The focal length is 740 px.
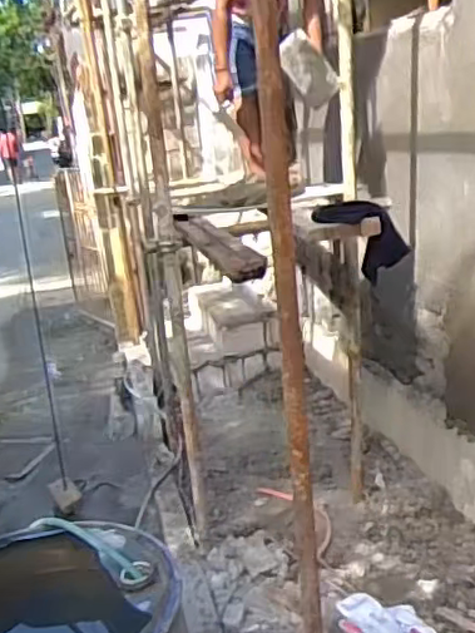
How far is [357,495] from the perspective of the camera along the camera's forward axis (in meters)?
2.805

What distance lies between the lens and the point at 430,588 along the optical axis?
228.3 cm

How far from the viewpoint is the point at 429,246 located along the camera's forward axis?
2674mm

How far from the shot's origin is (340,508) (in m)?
2.781

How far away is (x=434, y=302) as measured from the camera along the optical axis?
105.64 inches

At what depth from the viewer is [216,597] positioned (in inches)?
90.59

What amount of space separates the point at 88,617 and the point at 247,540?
99.3 cm

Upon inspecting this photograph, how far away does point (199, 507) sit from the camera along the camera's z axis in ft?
8.523

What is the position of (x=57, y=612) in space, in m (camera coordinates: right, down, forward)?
(-0.416, 0.683, 1.638)

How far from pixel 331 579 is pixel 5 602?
120.9cm

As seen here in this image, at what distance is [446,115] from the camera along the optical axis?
2.430m

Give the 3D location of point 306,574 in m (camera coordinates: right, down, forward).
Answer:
(0.147, 0.559, 1.566)

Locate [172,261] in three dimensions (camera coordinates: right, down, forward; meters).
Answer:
(-0.215, -0.172, 2.397)

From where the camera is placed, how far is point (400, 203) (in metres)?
2.825
